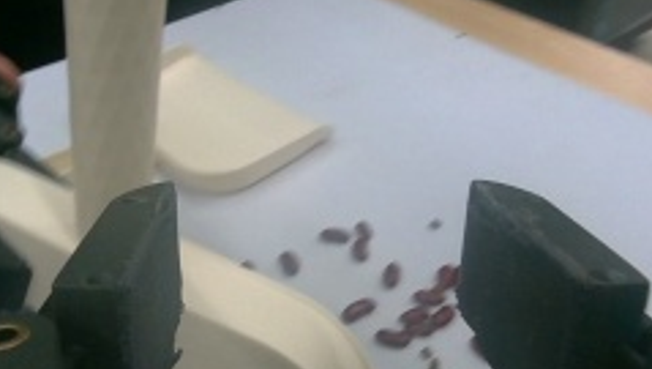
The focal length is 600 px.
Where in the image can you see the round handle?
(113, 39)

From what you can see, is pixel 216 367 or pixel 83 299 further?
pixel 216 367

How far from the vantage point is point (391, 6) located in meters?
0.576

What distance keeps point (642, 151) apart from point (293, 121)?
9.00 inches

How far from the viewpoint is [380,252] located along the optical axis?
13.00 inches

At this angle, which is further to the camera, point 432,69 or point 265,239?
point 432,69

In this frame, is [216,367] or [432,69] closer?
[216,367]

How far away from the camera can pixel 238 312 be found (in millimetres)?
140

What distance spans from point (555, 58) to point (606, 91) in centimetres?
5.9

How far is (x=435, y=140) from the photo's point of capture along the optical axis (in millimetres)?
410

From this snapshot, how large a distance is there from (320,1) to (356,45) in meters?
0.100

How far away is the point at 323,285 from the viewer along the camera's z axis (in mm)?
313

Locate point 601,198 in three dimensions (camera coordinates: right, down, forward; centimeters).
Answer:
(16.1, 0.9, 36.2)

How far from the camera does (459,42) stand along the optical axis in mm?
518

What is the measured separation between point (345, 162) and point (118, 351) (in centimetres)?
33.2

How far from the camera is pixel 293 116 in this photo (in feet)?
1.433

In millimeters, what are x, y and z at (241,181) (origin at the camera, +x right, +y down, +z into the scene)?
(-53, -1, 370)

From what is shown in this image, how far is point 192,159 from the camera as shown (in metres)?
0.398
